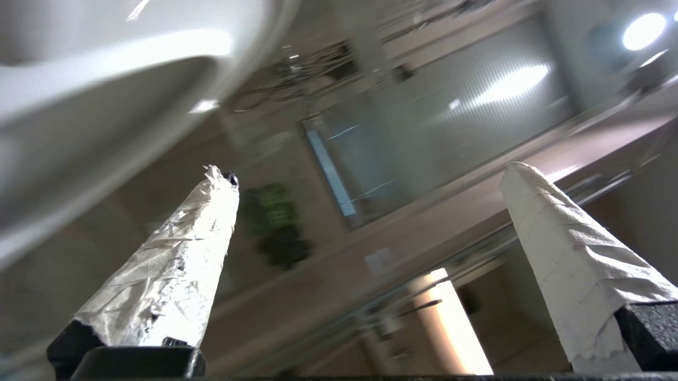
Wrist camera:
Query: depth from camera for pixel (73, 185)
(in mm)
Result: Roughly 322 millimeters
Query: Tell me how far into the scene pixel (36, 217) sits, measured from the camera. (in mm)
Result: Roughly 319 millimeters
Query: depth of pixel (11, 216)
(in mm)
Result: Roughly 305 millimeters
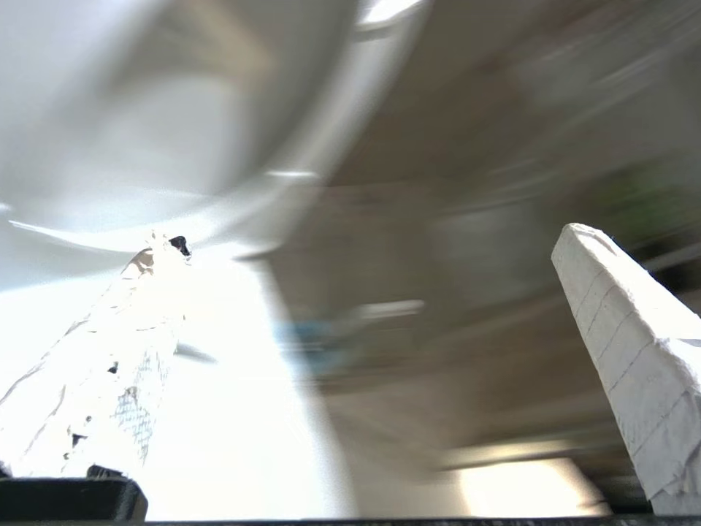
Query: depth from camera for pixel (75, 245)
(in mm)
Result: Roughly 439 millimeters
Query: Tell me how far into the scene pixel (307, 69) sits, measured from the camera. (in mm)
Result: Roughly 410 millimeters
Query: depth of pixel (47, 233)
(in mm)
Result: Roughly 395 millimeters
